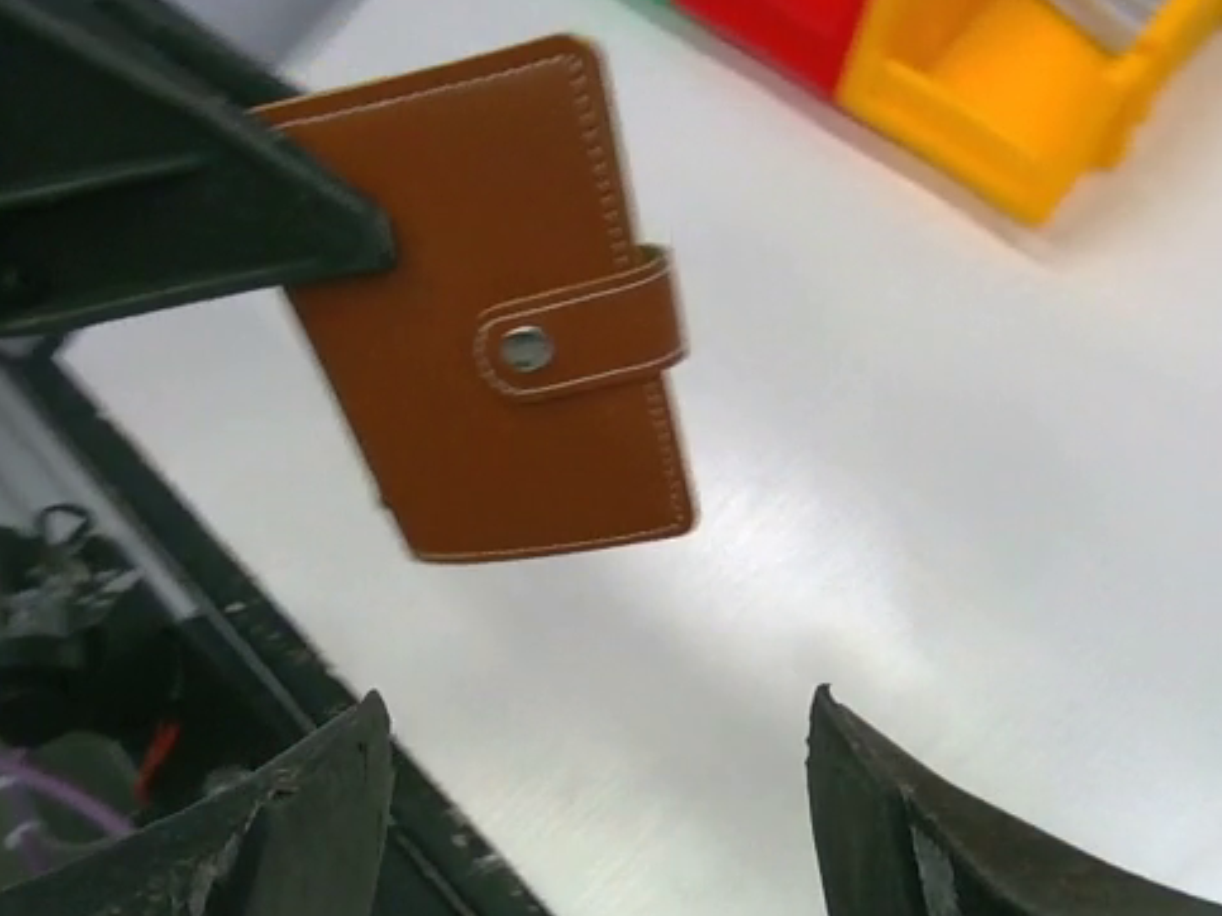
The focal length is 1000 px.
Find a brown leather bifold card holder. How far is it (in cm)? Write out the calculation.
Position in the image: (497, 365)
Edge pixels: (429, 72), (545, 551)
Apparent span = √((545 − 429)² + (551 − 72)²) = 493 px
Real span ≈ 10.2 cm
Depth = focal length × real span ÷ apparent span = 1000 × 10.2 ÷ 493 = 20.7 cm
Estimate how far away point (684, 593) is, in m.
0.473
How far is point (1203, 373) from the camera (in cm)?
42.6
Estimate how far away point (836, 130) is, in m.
0.505
